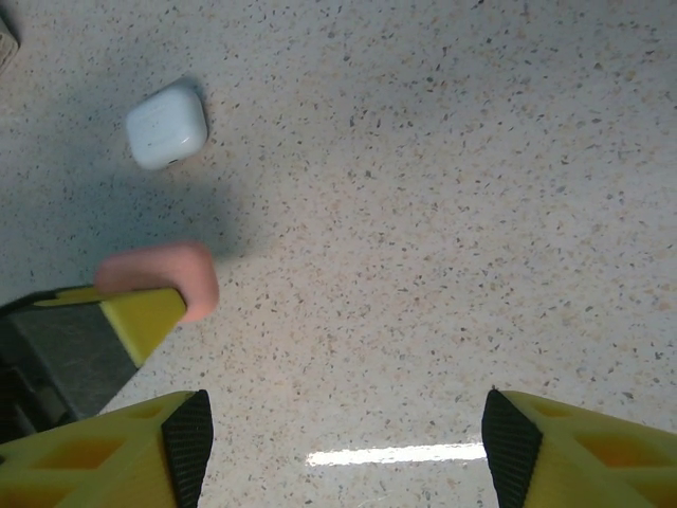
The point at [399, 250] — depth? The point at [399, 250] sits about 23.1 centimetres away.
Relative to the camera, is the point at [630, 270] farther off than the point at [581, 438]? Yes.
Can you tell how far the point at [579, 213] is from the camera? 19.6 centimetres, roughly.
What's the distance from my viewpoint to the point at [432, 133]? 22.0 centimetres.
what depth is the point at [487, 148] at Its depth is about 21.0 centimetres.
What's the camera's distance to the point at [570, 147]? That's 19.6 centimetres.
